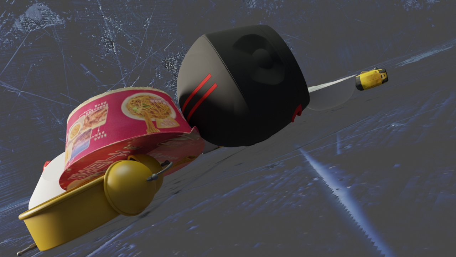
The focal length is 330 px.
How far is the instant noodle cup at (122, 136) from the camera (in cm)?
42.1
